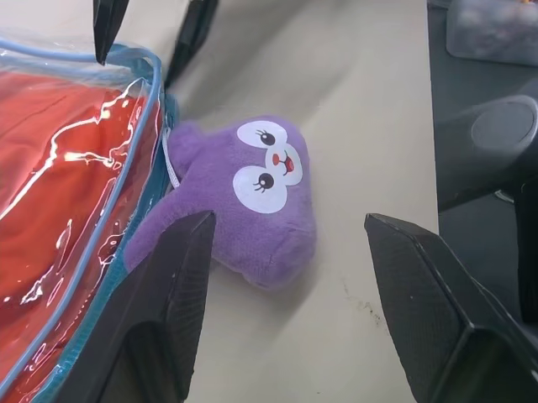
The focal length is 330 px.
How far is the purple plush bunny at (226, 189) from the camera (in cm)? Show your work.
Real size ≈ 6.9 cm
Opposite edges: (218, 260), (235, 125)
Size in pixels = √((235 - 218)² + (260 - 125)²) = 136 px
Distance = focal length × real size / size in pixels = 330 × 6.9 / 136 = 16.7 cm
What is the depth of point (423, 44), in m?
0.244
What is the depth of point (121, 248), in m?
0.162
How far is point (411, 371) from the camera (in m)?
0.075
